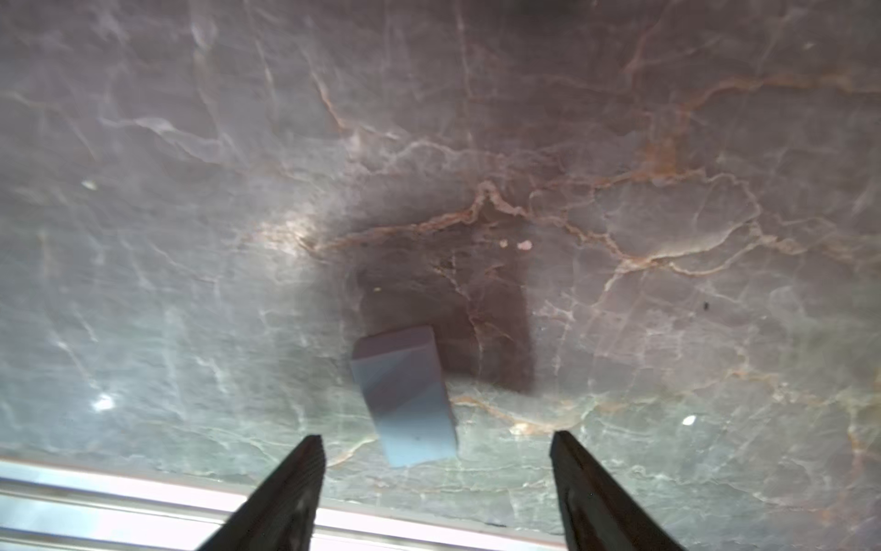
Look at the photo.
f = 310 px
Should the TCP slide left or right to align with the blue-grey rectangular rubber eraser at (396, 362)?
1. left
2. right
1.
